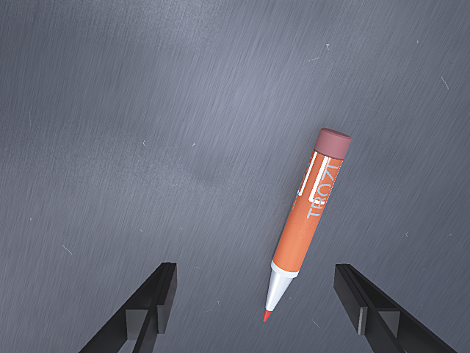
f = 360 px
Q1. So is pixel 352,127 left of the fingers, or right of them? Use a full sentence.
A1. Horizontally, pixel 352,127 is offset from the gripper to the right.

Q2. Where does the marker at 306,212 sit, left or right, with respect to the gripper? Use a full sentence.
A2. Relative to the end effector, the marker at 306,212 falls on the right.

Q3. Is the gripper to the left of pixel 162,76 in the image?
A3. no

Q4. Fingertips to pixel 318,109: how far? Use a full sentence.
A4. The gap between the jaw tips and pixel 318,109 is about 12.4 centimeters.

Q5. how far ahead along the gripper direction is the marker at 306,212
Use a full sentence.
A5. Along where the gripper points, the separation between its tips and the marker at 306,212 is 8.9 centimeters.

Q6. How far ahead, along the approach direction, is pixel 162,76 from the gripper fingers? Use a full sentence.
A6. The forward offset of pixel 162,76 from the gripper's fingertips along the gripper's axis is 9.9 centimeters.

